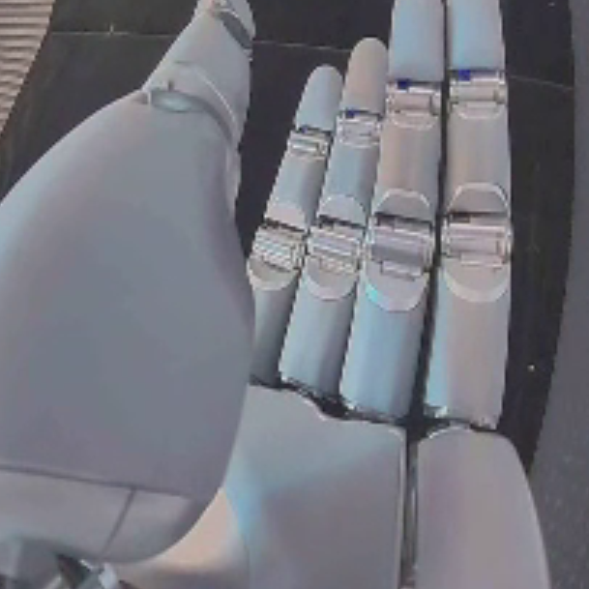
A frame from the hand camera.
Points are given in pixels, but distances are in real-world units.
* **distance from the spot at pixel (94, 71) to the spot at pixel (291, 59):** 19.6 inches
* **distance from the spot at pixel (44, 103) to the spot at pixel (277, 10):** 25.1 inches
* **distance from the spot at pixel (47, 10) to the spot at pixel (335, 47):** 34.0 inches
* **camera depth of the spot at pixel (291, 59):** 28.1 inches
* **the spot at pixel (277, 10) observed depth:** 28.3 inches
* **the spot at pixel (94, 71) camera distance:** 31.3 inches
* **the spot at pixel (47, 10) z-depth:** 33.6 inches
